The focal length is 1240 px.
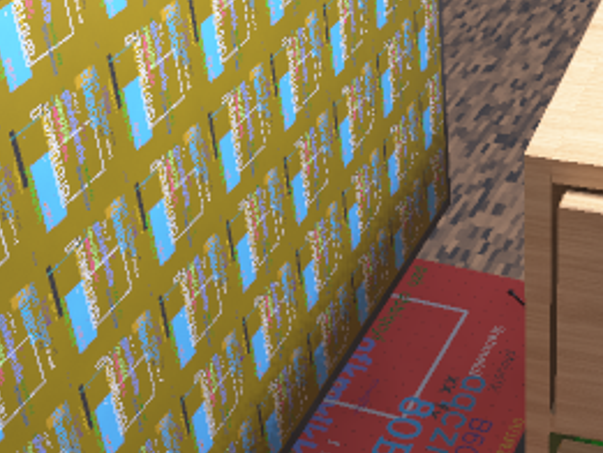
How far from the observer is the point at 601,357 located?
0.520m

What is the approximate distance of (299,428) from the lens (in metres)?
0.789

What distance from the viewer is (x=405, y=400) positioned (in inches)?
39.58

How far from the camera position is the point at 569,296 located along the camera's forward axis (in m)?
0.508

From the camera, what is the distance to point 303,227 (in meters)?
0.739
